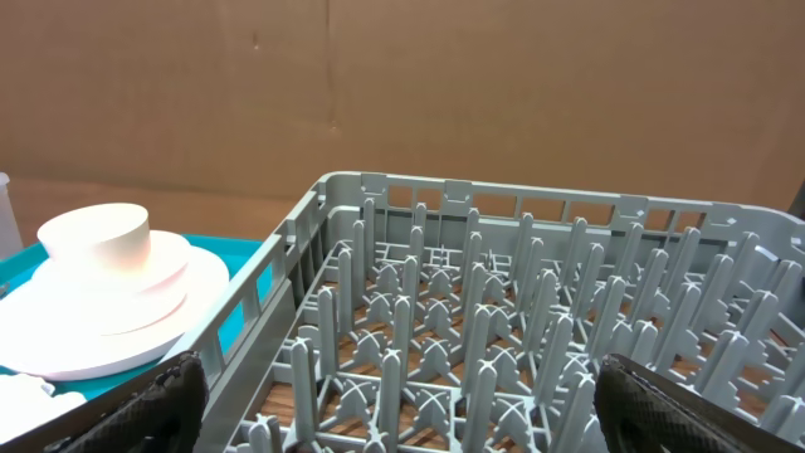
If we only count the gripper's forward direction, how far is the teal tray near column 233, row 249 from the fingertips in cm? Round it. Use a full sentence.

Along the tool axis, the teal tray sits beyond the tool tip by 35 cm.

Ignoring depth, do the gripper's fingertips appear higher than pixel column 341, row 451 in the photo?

Yes.

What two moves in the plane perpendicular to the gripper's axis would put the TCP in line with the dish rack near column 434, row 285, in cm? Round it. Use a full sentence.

To center the dish rack near column 434, row 285 on the tool axis, the gripper moves 4 cm right and 16 cm down.

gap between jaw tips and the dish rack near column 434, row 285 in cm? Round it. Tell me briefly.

Distance from the fingertips to the dish rack: 33 cm.

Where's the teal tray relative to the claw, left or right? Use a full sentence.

To reach the teal tray, the hand has to go left.

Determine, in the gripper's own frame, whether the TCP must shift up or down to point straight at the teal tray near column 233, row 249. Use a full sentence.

For pointing at the teal tray near column 233, row 249, the required vertical shift in the gripper frame is down.

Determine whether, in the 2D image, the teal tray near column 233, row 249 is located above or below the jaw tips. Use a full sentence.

The teal tray near column 233, row 249 appears above the jaw tips in the 2D image.

